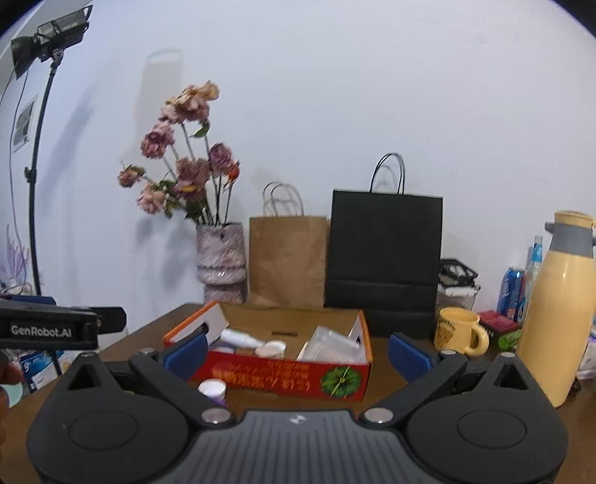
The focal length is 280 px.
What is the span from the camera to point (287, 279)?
0.684 metres

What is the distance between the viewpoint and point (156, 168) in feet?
2.563

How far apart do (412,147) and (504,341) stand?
53.5 cm

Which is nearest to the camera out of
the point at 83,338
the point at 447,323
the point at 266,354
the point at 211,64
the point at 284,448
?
the point at 284,448

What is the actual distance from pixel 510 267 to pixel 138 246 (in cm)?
118.9

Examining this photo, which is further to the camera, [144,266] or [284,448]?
[144,266]

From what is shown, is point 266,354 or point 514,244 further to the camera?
point 514,244

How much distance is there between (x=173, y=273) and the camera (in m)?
0.840

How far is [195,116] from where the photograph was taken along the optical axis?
435 mm

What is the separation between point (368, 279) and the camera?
0.605m

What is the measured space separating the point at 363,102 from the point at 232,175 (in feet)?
1.361

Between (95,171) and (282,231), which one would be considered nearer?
(282,231)

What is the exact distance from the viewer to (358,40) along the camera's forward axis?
0.585 metres

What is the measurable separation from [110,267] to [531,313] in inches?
49.74

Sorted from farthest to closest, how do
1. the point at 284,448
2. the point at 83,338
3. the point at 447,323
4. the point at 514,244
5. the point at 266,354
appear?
the point at 514,244 → the point at 447,323 → the point at 266,354 → the point at 83,338 → the point at 284,448

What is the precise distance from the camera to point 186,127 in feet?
2.396

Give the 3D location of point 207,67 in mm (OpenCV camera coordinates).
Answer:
(-297, -647, 684)

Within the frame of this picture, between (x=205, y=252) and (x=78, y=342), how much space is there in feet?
1.828

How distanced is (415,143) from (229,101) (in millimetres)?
541

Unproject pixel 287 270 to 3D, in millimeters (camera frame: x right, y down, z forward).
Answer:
(-30, 6, 684)

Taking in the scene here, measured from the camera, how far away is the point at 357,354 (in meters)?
0.431

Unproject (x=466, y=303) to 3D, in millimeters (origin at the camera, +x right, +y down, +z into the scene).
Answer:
(398, 85, 571)

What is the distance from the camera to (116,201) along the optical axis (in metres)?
0.842
